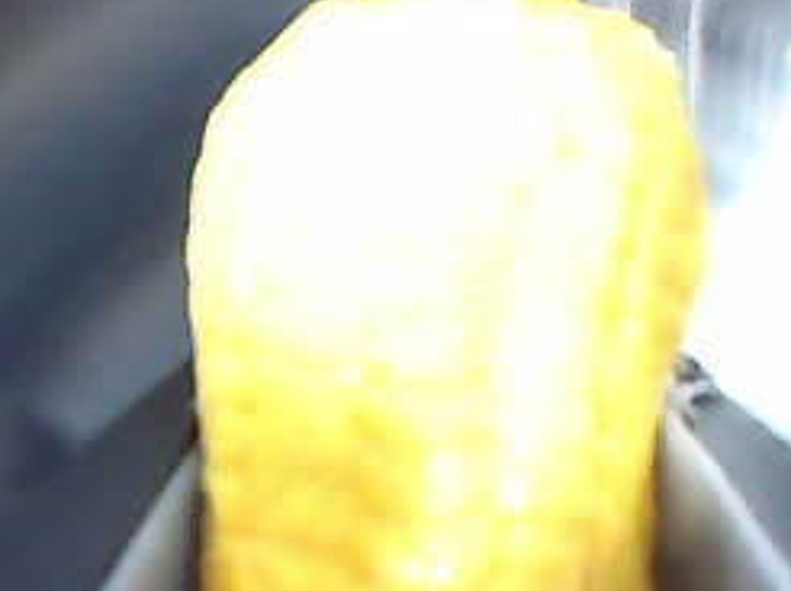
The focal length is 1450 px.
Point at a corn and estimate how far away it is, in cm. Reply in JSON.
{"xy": [445, 396], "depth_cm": 9.4}
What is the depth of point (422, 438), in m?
0.09
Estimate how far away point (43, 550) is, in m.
0.09
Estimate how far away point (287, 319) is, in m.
0.10
